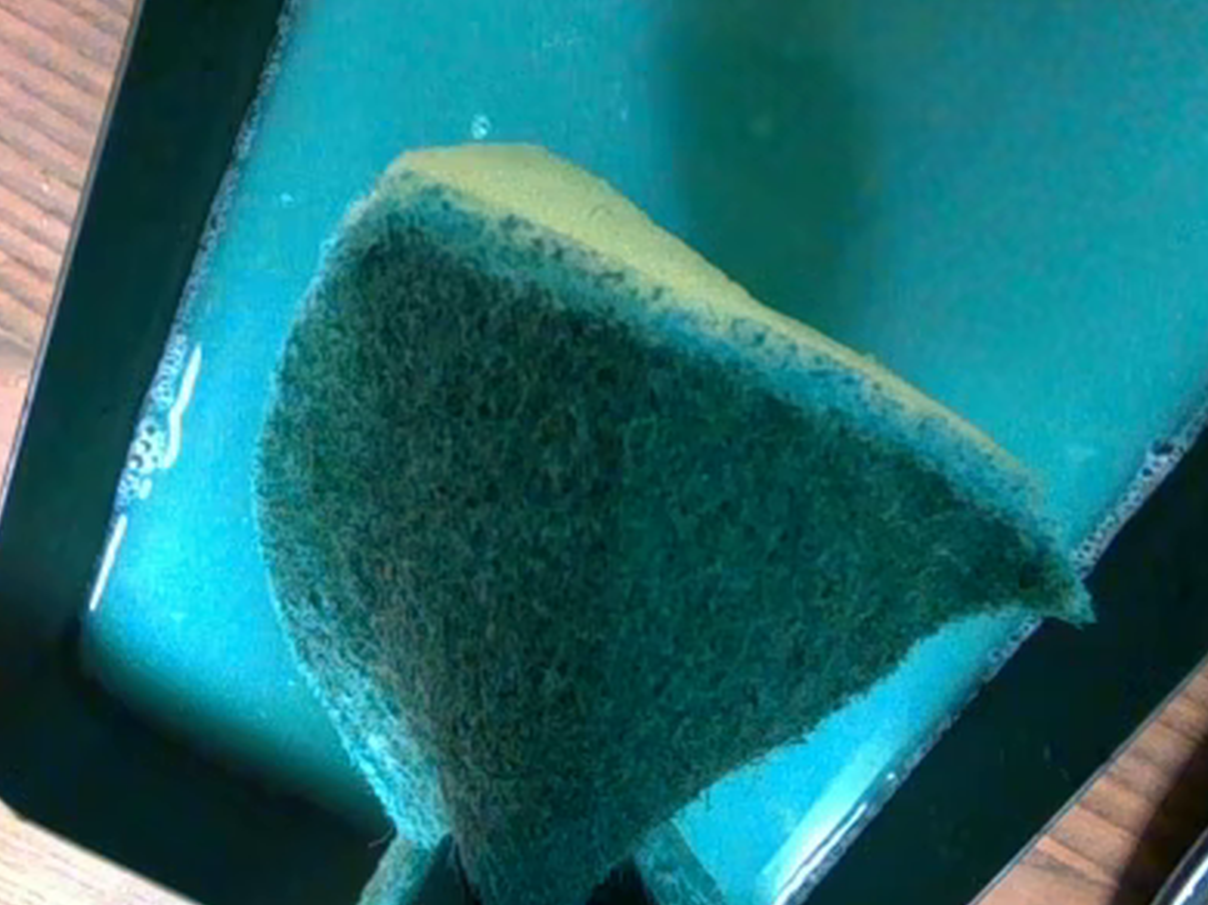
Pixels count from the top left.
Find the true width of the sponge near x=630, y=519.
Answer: 2 inches.
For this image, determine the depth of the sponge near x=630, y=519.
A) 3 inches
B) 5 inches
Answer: A
